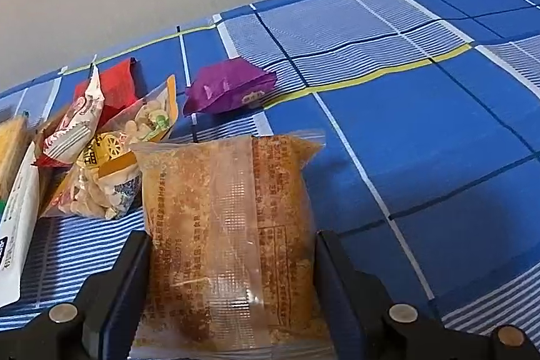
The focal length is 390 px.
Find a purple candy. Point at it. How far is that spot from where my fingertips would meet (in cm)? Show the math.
Where the fingertips would meet: pixel (235, 240), depth ≈ 12.9 cm
Purple candy: pixel (231, 84), depth ≈ 22.1 cm
Ahead = object depth − fingertip depth = 22.1 − 12.9 = 9.2 cm
Right of the fingertips ≈ -0.2 cm
Down from the fingertips ≈ -6.5 cm
Straight-line distance = √(ahead² + right² + down²) = √(9.2² + (-0.2)² + (-6.5)²) = 11.3 cm
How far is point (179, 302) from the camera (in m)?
0.105
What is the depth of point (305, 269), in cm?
10.7
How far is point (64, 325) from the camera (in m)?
0.071
